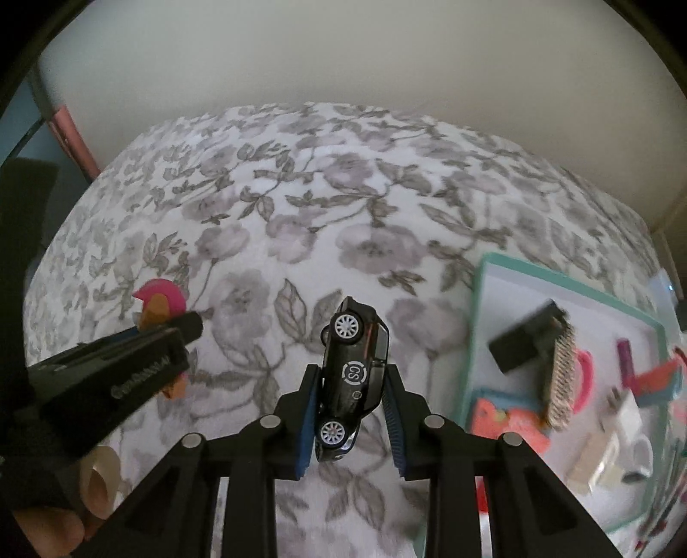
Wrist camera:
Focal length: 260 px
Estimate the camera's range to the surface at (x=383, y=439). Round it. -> 16 cm
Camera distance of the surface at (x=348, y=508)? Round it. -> 14 cm
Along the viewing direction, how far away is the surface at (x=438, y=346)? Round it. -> 19 cm
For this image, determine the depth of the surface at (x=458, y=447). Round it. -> 6 cm
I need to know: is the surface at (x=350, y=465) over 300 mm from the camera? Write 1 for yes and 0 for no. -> 0
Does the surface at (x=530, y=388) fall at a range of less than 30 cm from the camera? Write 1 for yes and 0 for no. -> 1
